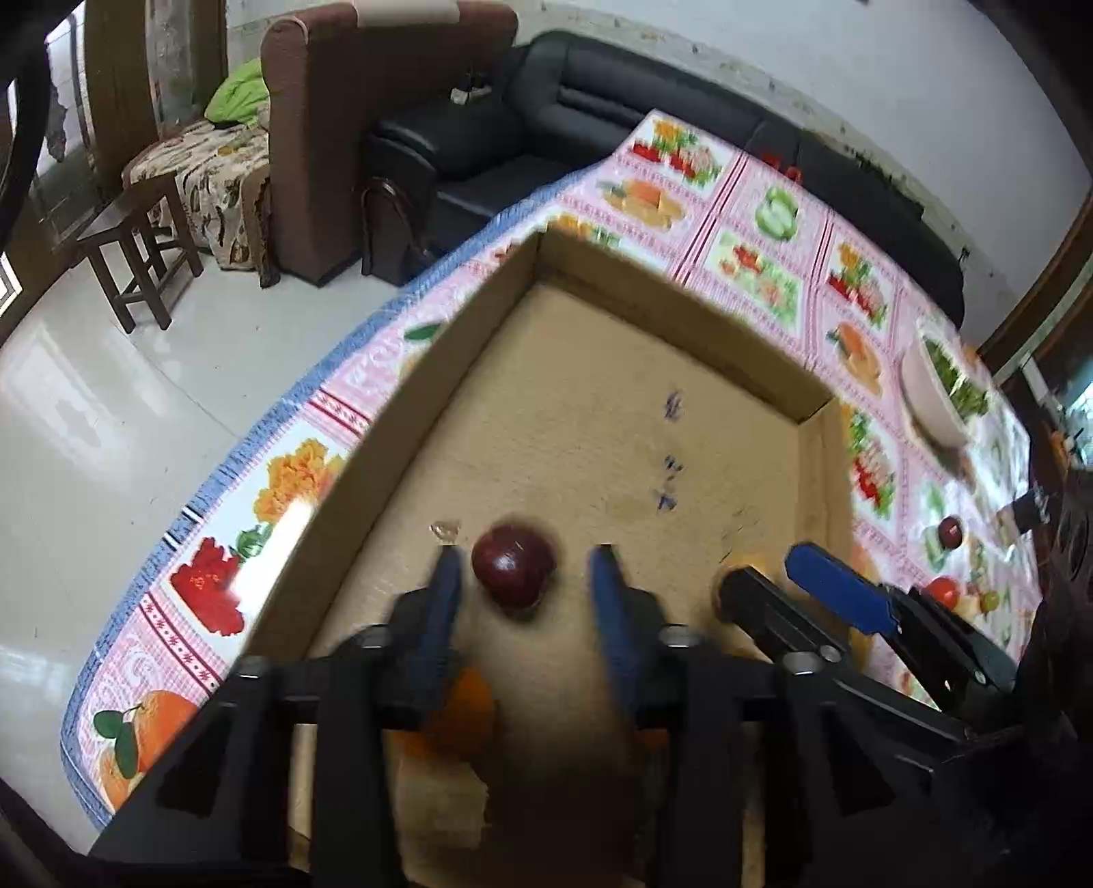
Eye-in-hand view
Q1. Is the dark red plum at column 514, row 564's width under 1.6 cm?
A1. no

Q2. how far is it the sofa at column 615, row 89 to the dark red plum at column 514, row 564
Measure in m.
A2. Somewhere around 1.473 m.

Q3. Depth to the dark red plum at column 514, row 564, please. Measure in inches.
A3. Somewhere near 4.8 in.

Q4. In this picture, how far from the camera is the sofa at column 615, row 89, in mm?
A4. About 959 mm from the camera.

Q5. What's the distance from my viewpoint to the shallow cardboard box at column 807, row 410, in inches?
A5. 8.6 in or so.

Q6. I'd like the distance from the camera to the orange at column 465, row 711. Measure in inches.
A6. About 4.2 in.

